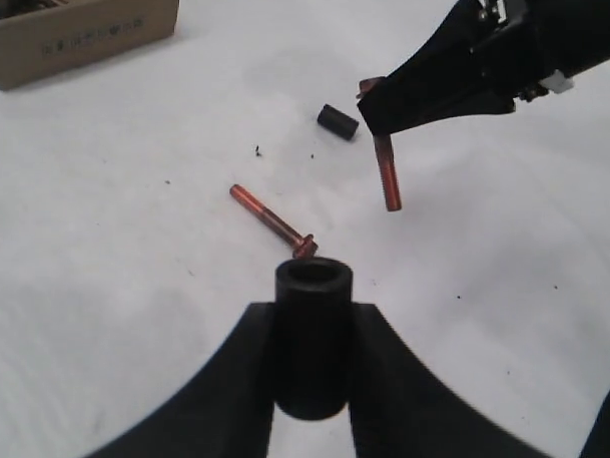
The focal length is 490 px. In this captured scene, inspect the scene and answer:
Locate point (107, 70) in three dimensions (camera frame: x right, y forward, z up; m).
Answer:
(-0.149, 0.373, 0.120)

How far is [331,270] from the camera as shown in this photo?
114 millimetres

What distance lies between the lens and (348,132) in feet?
1.344

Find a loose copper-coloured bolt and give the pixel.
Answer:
(272, 221)

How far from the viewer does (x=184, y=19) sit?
1.432 ft

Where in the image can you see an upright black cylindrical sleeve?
[313,288]

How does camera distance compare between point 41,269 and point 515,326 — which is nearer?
point 41,269

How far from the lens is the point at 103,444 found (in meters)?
0.239

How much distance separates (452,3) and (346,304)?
62.9 cm

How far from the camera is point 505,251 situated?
1.298 ft

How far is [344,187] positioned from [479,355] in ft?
0.495

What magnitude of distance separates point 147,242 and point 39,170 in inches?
3.19

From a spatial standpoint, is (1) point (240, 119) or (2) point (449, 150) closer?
(1) point (240, 119)

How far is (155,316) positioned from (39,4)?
267mm

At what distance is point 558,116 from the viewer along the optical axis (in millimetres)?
547

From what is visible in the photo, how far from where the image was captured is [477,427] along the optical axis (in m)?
0.070

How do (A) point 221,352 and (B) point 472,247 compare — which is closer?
(A) point 221,352

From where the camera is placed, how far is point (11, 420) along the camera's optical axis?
0.231m

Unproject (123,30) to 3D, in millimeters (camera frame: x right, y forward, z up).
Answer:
(-138, 373, 151)
